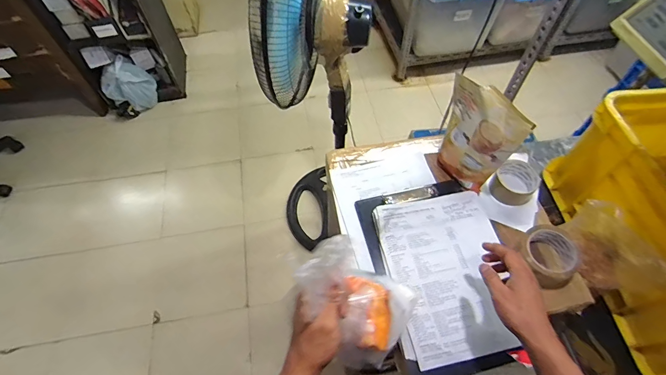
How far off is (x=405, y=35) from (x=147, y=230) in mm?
1792

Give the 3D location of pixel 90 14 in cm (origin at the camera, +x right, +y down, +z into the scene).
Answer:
(-114.6, -81.8, 164.8)

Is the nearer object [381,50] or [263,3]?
[263,3]

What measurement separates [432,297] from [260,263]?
1.104 meters

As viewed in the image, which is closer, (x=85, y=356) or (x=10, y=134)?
(x=85, y=356)

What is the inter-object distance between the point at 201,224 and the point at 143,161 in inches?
21.60

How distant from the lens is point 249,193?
181.4cm

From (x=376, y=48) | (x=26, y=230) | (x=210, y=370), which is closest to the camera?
(x=210, y=370)

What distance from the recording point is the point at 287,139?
6.911ft

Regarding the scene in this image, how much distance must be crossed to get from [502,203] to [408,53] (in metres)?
1.691

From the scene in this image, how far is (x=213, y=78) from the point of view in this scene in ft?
7.490

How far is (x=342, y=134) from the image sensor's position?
1.198 metres

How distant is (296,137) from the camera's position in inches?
81.73

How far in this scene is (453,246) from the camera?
675 mm

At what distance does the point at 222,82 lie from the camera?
224.0 cm

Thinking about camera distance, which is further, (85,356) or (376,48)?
(376,48)

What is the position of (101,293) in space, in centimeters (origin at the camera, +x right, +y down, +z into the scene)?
(-101.5, 46.5, 153.2)

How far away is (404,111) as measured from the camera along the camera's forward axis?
217.1 cm

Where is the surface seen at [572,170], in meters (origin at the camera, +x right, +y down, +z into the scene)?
(0.569, -0.040, 0.831)

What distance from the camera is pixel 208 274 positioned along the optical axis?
1.614 metres

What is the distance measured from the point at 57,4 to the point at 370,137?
170.7cm

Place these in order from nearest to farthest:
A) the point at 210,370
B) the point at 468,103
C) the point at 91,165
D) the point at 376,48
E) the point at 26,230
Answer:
the point at 468,103
the point at 210,370
the point at 26,230
the point at 91,165
the point at 376,48

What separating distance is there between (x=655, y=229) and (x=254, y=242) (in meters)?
1.428
